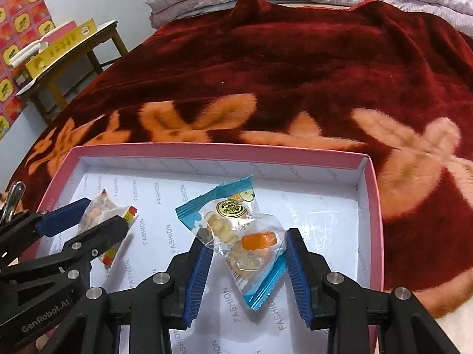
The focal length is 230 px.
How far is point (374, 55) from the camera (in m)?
0.295
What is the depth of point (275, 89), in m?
0.250
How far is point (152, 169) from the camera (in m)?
0.191
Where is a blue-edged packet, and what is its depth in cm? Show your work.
Position in the image: (225, 218)
Edge pixels: (209, 190), (279, 278)
Size in the image = √((279 − 209)² + (278 − 190)²) = 112 px
Physical size ≈ 5.7 cm
Depth = focal length × physical size / size in the image = 230 × 5.7 / 112 = 11.7 cm
